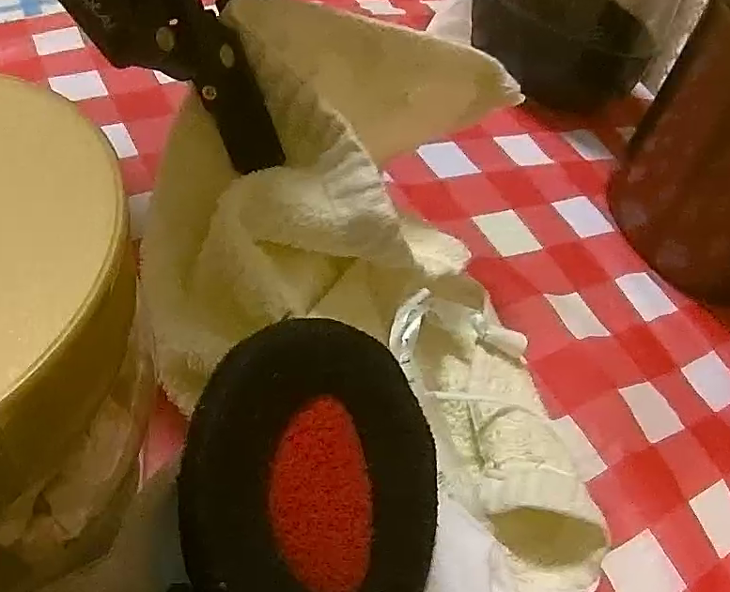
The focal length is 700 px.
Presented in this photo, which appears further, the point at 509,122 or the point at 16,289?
the point at 509,122

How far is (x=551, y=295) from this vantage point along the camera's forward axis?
314mm

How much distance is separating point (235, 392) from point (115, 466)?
40mm

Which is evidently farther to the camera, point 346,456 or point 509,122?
point 509,122

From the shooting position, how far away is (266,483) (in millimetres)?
149

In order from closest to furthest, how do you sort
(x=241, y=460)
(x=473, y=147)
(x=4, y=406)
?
(x=4, y=406) < (x=241, y=460) < (x=473, y=147)

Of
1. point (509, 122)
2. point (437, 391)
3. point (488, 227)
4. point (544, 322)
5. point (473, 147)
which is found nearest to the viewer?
point (437, 391)

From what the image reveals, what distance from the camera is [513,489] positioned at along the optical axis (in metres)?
0.21

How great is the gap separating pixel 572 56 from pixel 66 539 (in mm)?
393

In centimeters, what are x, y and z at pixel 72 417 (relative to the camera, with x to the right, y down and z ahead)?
(-4.0, 1.6, 8.9)

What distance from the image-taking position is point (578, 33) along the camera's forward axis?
39.5cm

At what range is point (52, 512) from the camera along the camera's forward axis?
9.6 centimetres

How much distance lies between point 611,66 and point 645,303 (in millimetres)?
165

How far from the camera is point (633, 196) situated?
359mm

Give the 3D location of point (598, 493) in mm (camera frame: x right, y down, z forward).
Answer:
(89, 70, 245)

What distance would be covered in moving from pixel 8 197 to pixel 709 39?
331 millimetres

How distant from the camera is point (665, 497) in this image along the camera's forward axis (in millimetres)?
252

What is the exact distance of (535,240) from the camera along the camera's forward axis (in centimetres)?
33.9

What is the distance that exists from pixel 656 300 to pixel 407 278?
168 millimetres

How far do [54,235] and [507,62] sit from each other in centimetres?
38.1

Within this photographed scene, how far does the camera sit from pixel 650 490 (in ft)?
0.83

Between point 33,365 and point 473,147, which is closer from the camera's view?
point 33,365

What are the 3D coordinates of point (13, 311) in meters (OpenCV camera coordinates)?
(-0.043, 0.001, 0.079)
